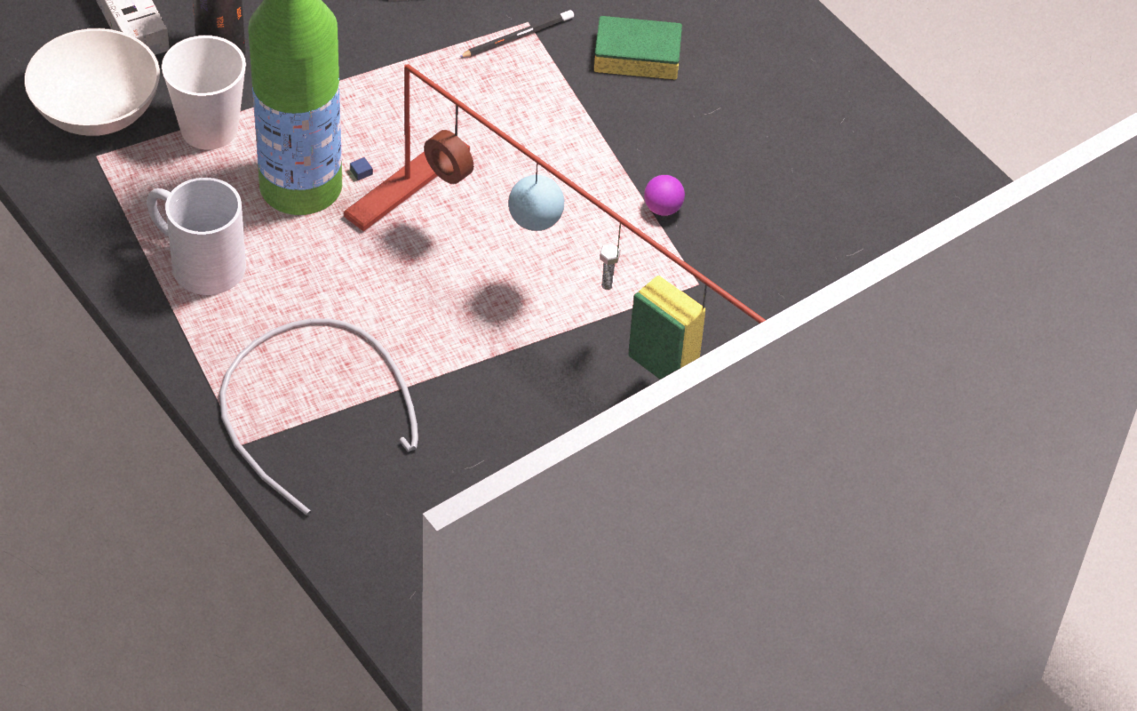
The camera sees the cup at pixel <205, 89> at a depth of 2.86 metres.
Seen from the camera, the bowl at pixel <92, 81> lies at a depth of 2.89 metres.
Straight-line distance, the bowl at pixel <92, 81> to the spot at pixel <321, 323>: 0.42 metres.
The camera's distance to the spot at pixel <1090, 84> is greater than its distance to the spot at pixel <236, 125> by 1.14 metres.
